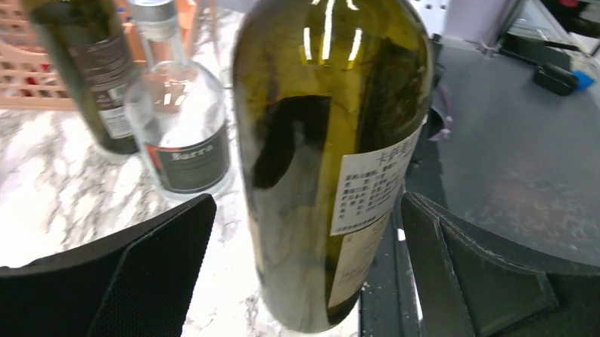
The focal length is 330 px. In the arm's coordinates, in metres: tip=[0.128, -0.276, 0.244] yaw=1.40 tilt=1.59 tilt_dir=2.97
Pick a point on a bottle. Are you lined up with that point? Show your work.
Bottle: pixel (334, 61)
Where the gripper would land if lowered straight down: (307, 201)
Error right in the picture ≈ 0.000 m
Error up in the picture ≈ -0.008 m, after correcting for the viewing angle (in raw pixels, the point is above the landing spot)
Picture right, in the arm's axes = (cos(yaw), sin(yaw)) = (cos(1.40), sin(1.40)) = (0.170, 0.985)
Picture up, in the arm's axes = (-sin(yaw), cos(yaw)) = (-0.985, 0.170)
Move = error right × picture right + error up × picture up = 0.000 × (0.170, 0.985) + (-0.008) × (-0.985, 0.170) = (0.008, -0.001) m
Target = tip + move = (0.128, -0.276) + (0.008, -0.001) = (0.136, -0.277) m
Distance to move = √(0.008² + (-0.001)²) = 0.008 m
Lined up (within 0.02 m)? 0.008 < 0.02, so yes
